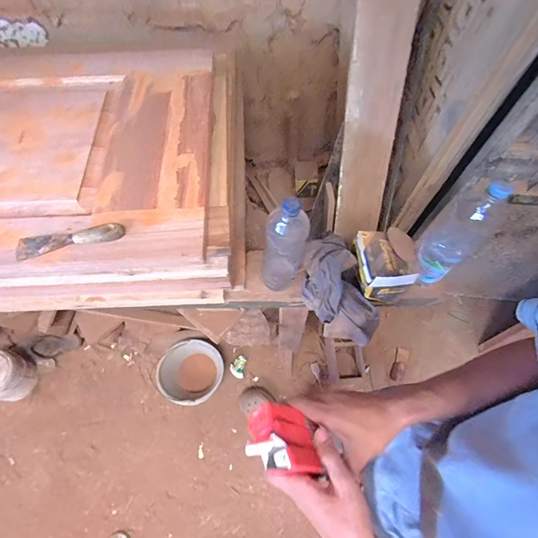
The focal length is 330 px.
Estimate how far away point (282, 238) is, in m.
0.64
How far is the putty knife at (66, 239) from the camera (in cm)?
55.8
